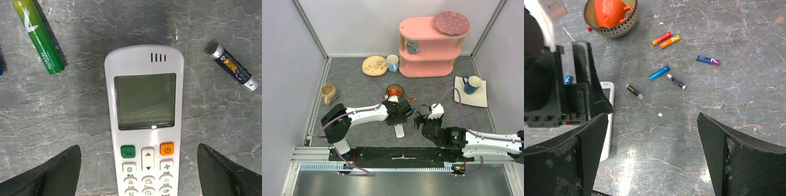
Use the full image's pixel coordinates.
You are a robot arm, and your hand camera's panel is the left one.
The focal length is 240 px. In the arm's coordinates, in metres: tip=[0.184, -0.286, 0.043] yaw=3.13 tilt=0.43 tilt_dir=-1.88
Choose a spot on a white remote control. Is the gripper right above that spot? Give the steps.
White remote control: pixel (143, 134)
Going straight down, the gripper lands at: (135, 143)
Offset right in the picture ≈ 0.006 m
Offset up in the picture ≈ 0.006 m
Picture right, in the arm's axes = (cos(yaw), sin(yaw)) = (cos(3.13), sin(3.13)) = (-1.000, 0.012)
Picture up, in the arm's axes = (-sin(yaw), cos(yaw)) = (-0.012, -1.000)
Move = offset right × picture right + offset up × picture up = 0.006 × (-1.000, 0.012) + 0.006 × (-0.012, -1.000) = (-0.006, -0.006) m
New position = tip + move = (0.184, -0.286) + (-0.006, -0.006) = (0.178, -0.292) m
Distance to move = √((-0.006)² + (-0.006)²) = 0.008 m
Lined up (within 0.02 m)? 0.008 < 0.02, so yes
